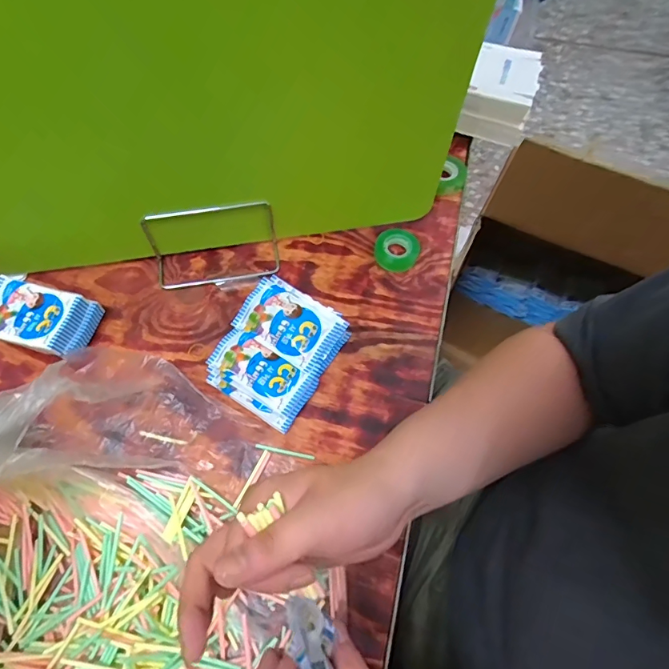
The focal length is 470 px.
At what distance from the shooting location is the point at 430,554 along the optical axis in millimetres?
491

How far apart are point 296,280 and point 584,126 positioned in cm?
138.8

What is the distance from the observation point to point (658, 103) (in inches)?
63.76

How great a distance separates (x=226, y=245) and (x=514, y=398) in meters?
0.377

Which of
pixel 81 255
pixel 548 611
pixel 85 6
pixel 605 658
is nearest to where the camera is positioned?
pixel 605 658

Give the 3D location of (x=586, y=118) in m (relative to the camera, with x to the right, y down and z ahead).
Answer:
(0.785, -0.684, 1.541)

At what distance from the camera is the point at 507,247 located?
89.8 centimetres

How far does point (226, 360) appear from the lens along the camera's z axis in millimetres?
481

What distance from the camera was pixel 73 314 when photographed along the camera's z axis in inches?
19.11

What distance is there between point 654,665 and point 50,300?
0.581 metres

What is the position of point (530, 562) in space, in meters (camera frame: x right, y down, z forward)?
(0.145, 0.171, 0.369)

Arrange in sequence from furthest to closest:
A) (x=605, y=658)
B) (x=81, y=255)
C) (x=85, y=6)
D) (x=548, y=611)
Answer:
(x=81, y=255) > (x=85, y=6) > (x=548, y=611) > (x=605, y=658)

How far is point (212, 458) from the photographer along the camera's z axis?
0.466 meters

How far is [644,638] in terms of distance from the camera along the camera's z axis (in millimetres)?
294

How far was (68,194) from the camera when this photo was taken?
0.530 metres

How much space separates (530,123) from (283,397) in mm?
1462

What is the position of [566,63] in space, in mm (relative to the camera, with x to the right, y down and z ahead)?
(798, -942, 1687)

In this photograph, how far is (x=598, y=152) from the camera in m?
1.494

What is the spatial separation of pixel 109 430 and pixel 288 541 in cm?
29.1

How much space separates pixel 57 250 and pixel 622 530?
0.625 m

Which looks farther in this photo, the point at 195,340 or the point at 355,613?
the point at 195,340

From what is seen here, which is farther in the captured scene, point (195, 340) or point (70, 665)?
point (195, 340)

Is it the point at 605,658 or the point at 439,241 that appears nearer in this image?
the point at 605,658
